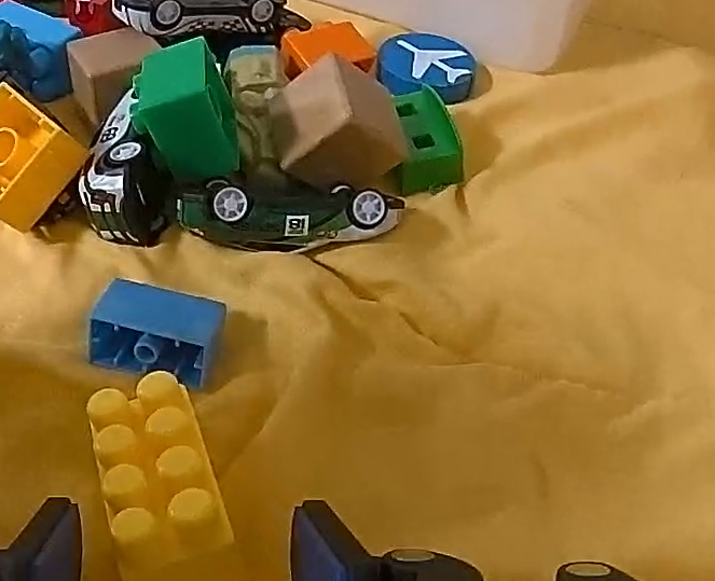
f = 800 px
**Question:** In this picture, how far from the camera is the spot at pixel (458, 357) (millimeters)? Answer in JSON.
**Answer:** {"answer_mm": 212}

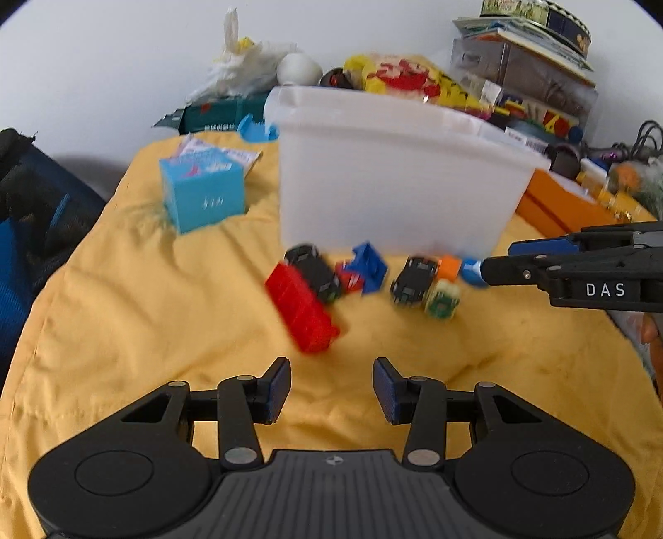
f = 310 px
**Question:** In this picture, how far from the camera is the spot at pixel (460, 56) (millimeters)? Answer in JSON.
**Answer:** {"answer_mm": 527}

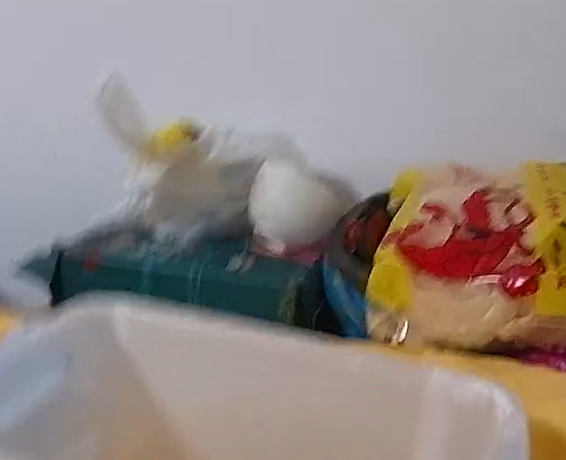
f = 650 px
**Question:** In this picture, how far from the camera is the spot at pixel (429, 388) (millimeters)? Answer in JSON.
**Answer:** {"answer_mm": 337}

